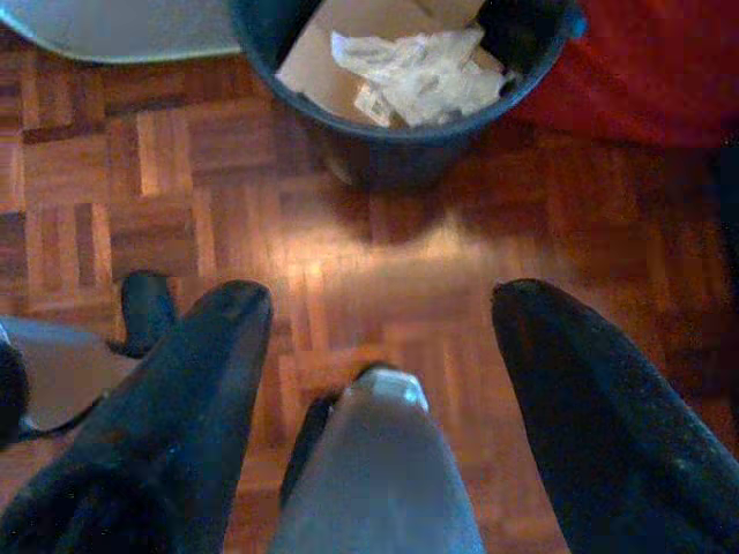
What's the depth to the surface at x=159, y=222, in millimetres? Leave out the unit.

658

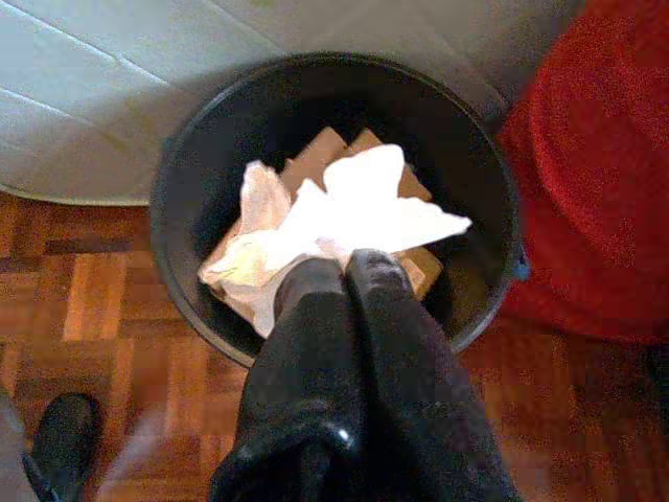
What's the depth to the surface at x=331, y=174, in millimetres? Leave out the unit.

121

